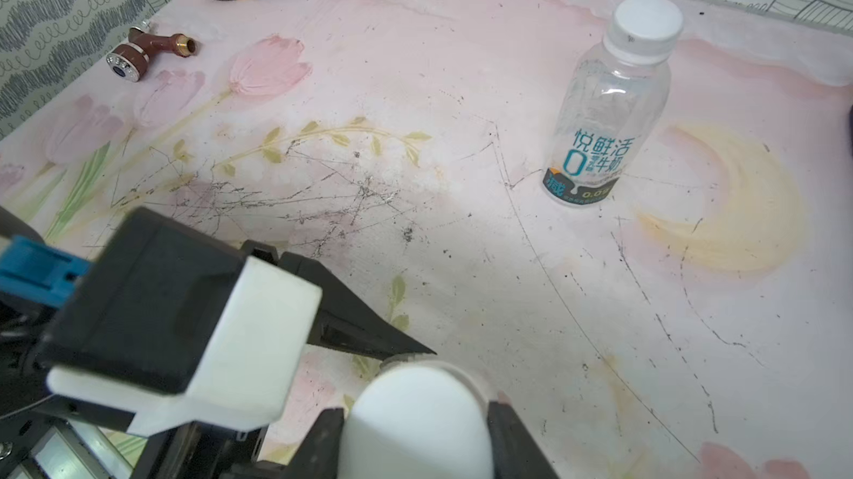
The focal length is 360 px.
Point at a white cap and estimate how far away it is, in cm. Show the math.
Position in the image: (645, 27)
Opposite edges: (612, 17), (675, 42)
Size in pixels = √((675 − 612)² + (42 − 17)²) = 68 px
Actual size ≈ 3.8 cm
Distance from the camera = focal length × actual size ÷ size in pixels = 360 × 3.8 ÷ 68 = 20.1 cm
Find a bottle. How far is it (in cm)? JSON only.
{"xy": [617, 95], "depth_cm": 24.2}
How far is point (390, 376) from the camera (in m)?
0.095
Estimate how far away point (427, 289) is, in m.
0.326
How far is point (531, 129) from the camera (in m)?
0.394
